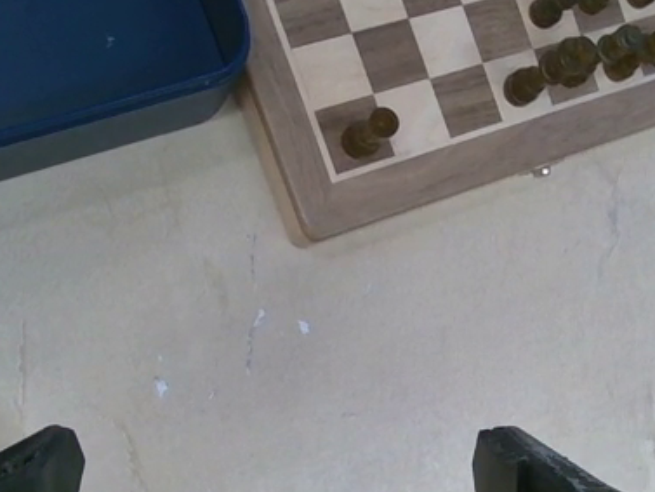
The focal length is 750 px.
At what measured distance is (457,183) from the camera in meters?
0.359

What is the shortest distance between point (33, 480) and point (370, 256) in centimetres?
26.0

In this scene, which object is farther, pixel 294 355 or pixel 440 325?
pixel 440 325

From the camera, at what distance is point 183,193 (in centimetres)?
34.3

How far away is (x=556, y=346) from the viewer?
1.287 ft

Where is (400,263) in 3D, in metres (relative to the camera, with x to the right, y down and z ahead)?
(0.036, 0.009, 0.371)

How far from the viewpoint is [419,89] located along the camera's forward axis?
360mm

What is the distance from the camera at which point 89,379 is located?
1.044ft

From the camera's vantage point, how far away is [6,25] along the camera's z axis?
32.9 centimetres

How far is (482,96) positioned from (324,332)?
0.452ft

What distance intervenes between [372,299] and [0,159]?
176mm

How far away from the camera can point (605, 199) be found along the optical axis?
415 millimetres

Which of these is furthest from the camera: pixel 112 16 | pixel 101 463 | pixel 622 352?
pixel 622 352

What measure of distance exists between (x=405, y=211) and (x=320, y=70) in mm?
74

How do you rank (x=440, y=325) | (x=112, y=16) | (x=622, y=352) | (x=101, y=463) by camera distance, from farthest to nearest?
(x=622, y=352) → (x=440, y=325) → (x=112, y=16) → (x=101, y=463)

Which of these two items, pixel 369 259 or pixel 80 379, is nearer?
pixel 80 379

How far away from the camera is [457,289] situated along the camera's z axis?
379mm

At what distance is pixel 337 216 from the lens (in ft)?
1.110

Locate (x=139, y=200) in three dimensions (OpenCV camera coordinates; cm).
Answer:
(-8.4, -2.0, 33.7)

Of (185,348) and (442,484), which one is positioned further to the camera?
(442,484)

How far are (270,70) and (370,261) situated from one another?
101 millimetres

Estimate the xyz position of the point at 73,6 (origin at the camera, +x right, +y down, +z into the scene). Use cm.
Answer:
(-11.2, -10.5, 33.9)

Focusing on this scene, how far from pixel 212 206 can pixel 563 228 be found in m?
0.189
